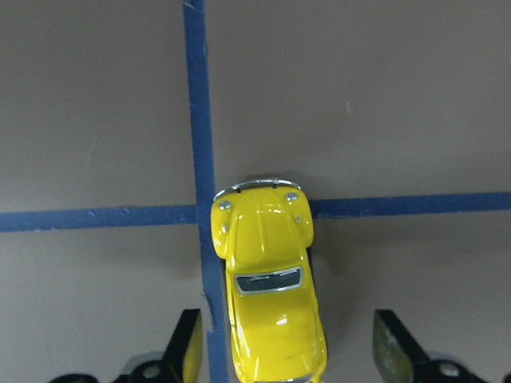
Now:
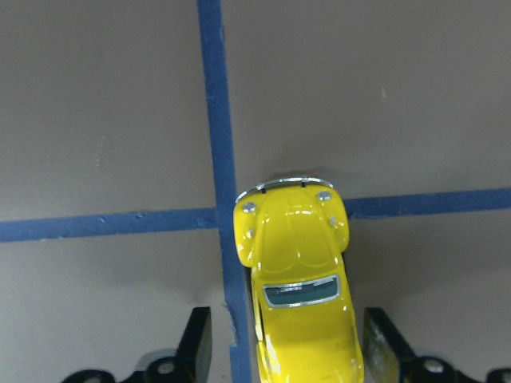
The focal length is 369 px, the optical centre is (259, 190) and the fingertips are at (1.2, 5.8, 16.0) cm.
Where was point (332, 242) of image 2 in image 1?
[298, 238]
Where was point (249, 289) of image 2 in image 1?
[224, 279]
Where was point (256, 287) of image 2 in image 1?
[229, 277]
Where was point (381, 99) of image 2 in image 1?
[345, 111]
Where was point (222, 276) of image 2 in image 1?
[200, 267]
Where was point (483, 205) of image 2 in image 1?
[436, 208]
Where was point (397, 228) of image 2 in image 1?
[359, 227]
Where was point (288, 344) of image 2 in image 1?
[256, 328]
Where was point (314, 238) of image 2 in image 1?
[281, 233]
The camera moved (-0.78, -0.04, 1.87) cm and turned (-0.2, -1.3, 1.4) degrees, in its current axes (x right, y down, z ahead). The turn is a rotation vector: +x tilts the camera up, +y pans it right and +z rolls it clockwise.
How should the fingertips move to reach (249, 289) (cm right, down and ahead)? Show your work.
In image 1: (224, 279)
Lens distortion: small
Without the rotation = (224, 279) rotated by (0.2, 1.3, -1.4) degrees = (235, 278)
Shift in x = 235 - 249 = -14 px
Pixels from centre = 235 - 259 = -24 px
Depth = (focal length * move right - pixels from centre * move ahead) / shift = (369 * (-0.78) - (-24) * 1.87) / (-14) = (-287.82 - (-44.88)) / (-14) = -242.94 / (-14) = 17.4 cm
Right of the camera = (x - centre x) * depth / focal length = (249 - 259) * 17.4 / 369 = -0.5 cm
Down from the camera = (y - centre y) * depth / focal length = (289 - 190) * 17.4 / 369 = 4.7 cm
From the fingertips = (right, down, depth) - fingertips = (-0.5, 4.7, 17.4) - (1.2, 5.8, 16.0) = (-1.7, -1.1, 1.4) cm
Between the fingers? maybe
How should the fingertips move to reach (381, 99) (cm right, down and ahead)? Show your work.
In image 1: (345, 111)
Lens distortion: small
Without the rotation = (345, 111) rotated by (0.2, 1.3, -1.4) degrees = (352, 107)
Shift in x = 352 - 381 = -29 px
Pixels from centre = 352 - 259 = 93 px
Depth = (focal length * move right - pixels from centre * move ahead) / shift = (369 * (-0.78) - 93 * 1.87) / (-29) = (-287.82 - 173.91) / (-29) = -461.73 / (-29) = 15.9 cm
Right of the camera = (x - centre x) * depth / focal length = (381 - 259) * 15.9 / 369 = 5.3 cm
Down from the camera = (y - centre y) * depth / focal length = (99 - 190) * 15.9 / 369 = -3.9 cm
From the fingertips = (right, down, depth) - fingertips = (5.3, -3.9, 15.9) - (1.2, 5.8, 16.0) = (4.1, -9.7, -0.1) cm
Between the fingers? no
